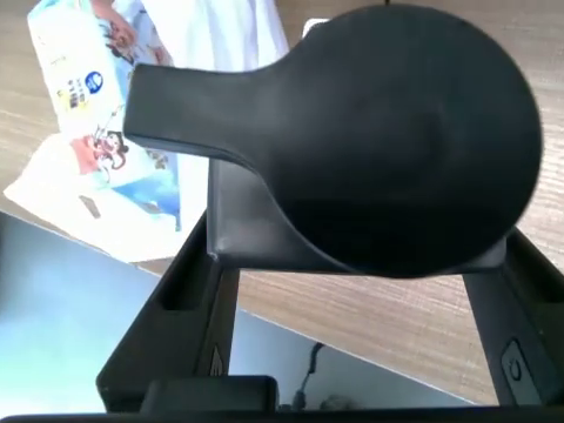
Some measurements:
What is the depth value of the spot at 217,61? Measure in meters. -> 0.323 m
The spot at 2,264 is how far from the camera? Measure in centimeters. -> 164.1 cm
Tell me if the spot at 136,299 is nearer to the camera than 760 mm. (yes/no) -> no
